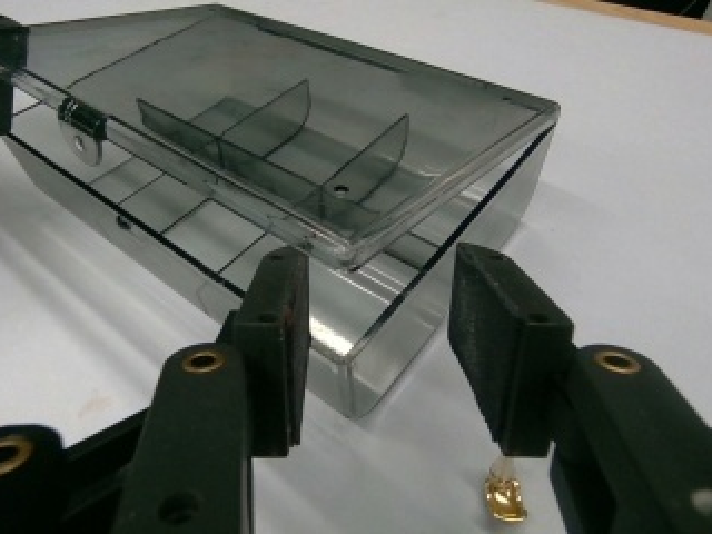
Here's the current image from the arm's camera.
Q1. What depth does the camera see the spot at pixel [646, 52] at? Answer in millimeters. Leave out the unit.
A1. 291

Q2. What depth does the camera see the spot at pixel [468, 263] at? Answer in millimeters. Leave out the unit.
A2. 95

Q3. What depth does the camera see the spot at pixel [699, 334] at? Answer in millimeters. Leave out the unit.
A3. 166

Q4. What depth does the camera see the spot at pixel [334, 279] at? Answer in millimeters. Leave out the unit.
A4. 184

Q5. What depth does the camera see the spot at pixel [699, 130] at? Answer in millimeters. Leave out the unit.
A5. 239

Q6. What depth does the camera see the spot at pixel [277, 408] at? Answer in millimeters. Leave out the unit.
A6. 75

